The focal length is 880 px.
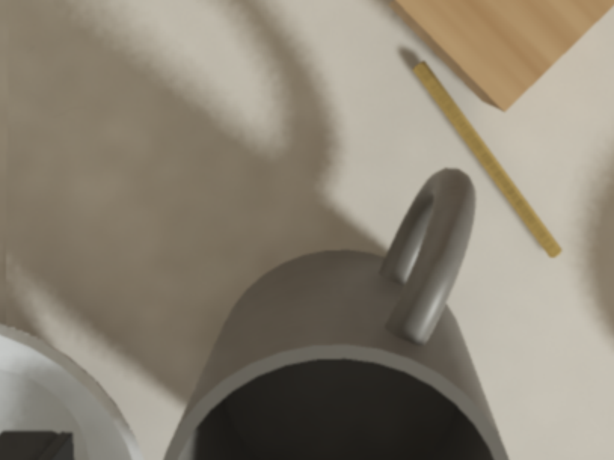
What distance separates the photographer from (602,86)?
0.818ft

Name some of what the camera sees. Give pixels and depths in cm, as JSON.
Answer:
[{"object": "mug", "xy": [346, 420], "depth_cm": 27.0}]

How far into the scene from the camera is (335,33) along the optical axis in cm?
25.0

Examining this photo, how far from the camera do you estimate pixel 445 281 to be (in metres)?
0.189

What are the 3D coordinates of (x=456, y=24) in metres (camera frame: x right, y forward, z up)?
(0.036, 0.210, 0.050)

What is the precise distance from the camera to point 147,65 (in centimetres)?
25.5

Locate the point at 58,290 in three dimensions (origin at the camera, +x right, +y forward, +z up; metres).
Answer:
(-0.075, 0.270, -0.018)

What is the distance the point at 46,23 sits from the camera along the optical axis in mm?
254

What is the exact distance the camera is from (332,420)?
0.271m

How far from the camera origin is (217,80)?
10.02 inches

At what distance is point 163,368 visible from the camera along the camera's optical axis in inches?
10.79
